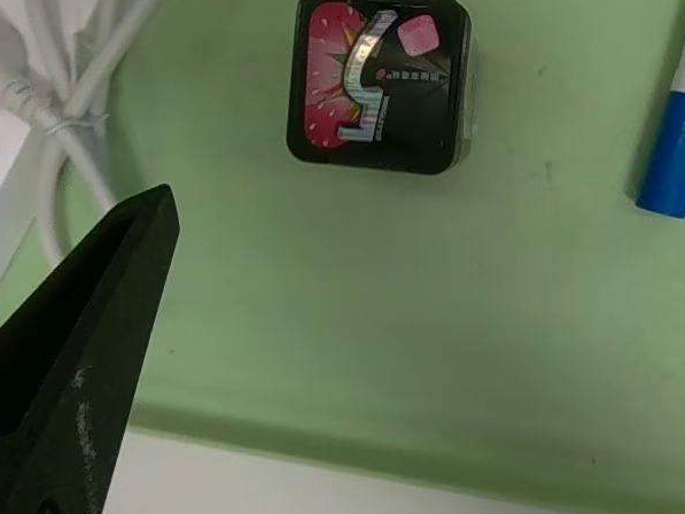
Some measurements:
between the surface at 452,85 and the surface at 574,475 which is further from camera
My answer is the surface at 574,475.
What is the depth value of the surface at 506,87 in centimetres?
Roughly 25.1 cm.
In this picture, how far from the camera is the surface at 184,155 in centimetres?
Around 27.7 cm.
Camera-to-surface at 313,342 range in centimetres?
27.4 cm, roughly.
Report the point-to-point distance between the surface at 452,85 and the surface at 313,342. (Unit: centimetres)
roughly 13.2 cm
